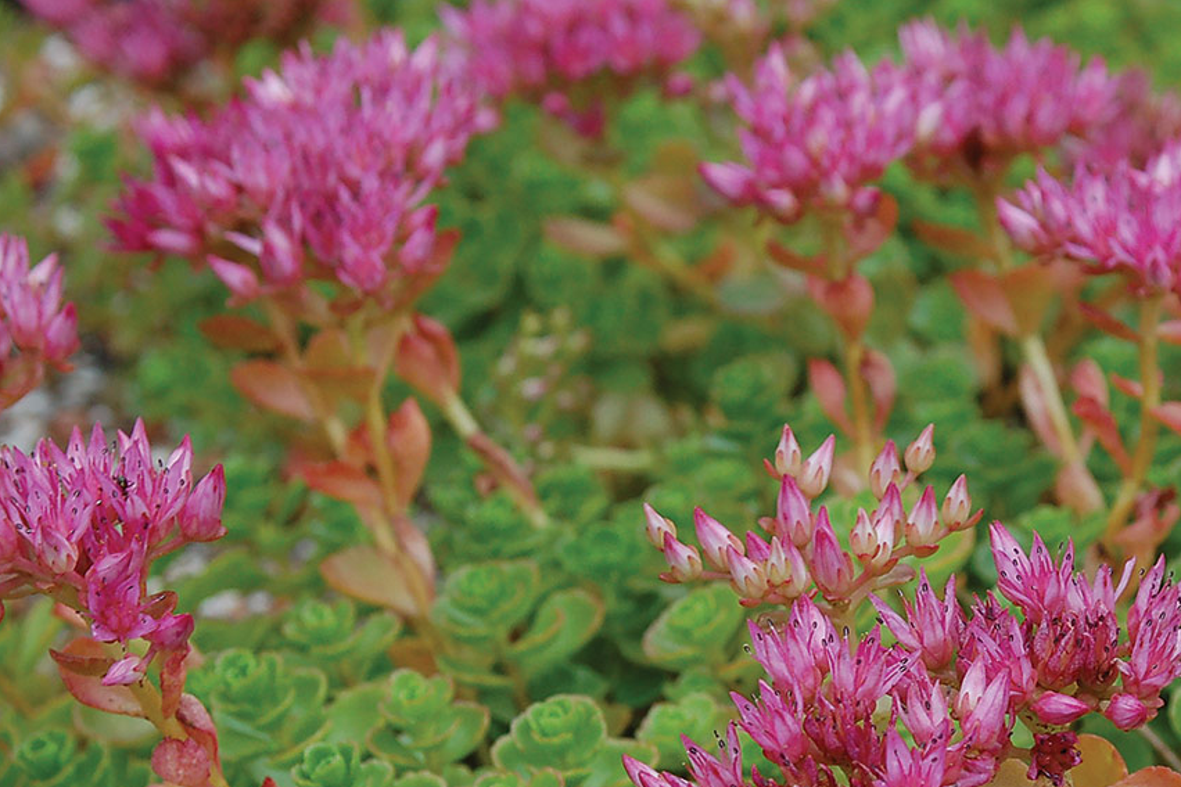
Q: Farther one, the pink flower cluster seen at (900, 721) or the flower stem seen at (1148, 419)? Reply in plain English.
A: The flower stem is farther.
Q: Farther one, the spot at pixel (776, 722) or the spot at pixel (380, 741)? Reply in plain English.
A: The spot at pixel (380, 741) is farther.
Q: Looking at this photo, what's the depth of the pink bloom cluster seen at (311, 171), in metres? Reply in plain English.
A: Close to 0.361 meters.
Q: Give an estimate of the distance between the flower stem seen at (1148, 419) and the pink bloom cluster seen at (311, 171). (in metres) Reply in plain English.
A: roughly 0.135 meters
